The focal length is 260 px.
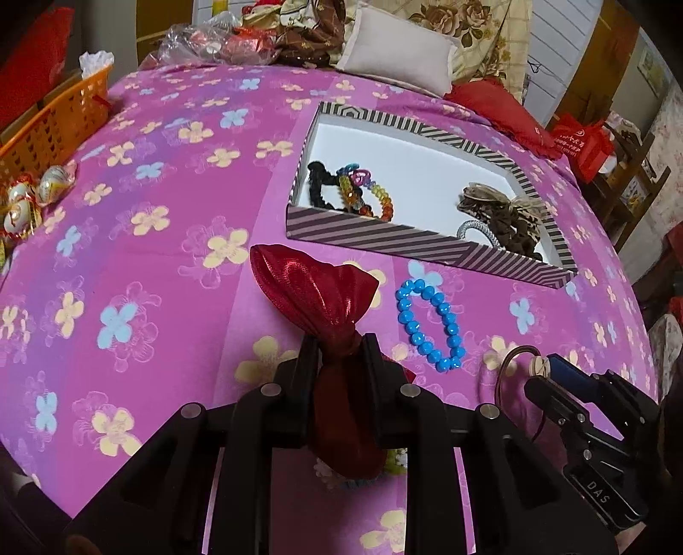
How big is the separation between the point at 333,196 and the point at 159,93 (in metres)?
0.501

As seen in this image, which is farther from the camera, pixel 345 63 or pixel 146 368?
pixel 345 63

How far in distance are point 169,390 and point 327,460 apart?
0.108 metres

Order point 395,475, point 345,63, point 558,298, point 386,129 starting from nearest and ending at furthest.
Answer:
point 395,475, point 558,298, point 386,129, point 345,63

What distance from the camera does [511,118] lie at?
1.826ft

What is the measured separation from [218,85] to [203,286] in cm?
48.4

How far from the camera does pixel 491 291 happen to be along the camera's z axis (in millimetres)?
219

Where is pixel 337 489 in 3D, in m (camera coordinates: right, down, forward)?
(0.000, 0.122, 0.117)

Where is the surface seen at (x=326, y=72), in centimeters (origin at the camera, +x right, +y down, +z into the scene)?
(-2.8, -52.8, 51.9)

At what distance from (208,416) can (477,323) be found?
203 millimetres

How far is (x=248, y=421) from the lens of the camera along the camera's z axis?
6.4 cm

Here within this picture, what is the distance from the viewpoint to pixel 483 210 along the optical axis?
10.45 inches

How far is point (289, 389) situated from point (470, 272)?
20.7 centimetres

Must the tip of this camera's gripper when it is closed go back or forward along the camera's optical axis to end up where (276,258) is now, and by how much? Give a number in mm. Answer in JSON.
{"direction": "back", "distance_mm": 19}

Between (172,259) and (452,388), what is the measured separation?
9.12 inches

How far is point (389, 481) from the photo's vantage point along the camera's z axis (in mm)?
124

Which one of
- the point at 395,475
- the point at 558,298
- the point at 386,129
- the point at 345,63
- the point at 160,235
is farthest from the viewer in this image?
the point at 345,63

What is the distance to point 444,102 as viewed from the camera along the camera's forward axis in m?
0.511

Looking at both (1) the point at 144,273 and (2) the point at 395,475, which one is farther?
(1) the point at 144,273

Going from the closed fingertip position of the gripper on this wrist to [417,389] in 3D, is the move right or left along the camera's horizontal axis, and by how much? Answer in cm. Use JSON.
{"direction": "right", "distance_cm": 2.6}

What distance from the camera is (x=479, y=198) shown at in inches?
9.99

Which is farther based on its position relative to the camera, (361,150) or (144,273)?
(361,150)

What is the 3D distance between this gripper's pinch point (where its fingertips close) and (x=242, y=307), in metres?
0.076

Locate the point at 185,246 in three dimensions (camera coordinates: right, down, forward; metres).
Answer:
(-0.122, -0.026, 0.185)

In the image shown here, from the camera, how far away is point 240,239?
198mm

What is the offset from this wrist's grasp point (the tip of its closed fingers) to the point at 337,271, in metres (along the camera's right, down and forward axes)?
(0.000, -0.039, 0.001)

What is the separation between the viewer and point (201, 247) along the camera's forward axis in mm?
188
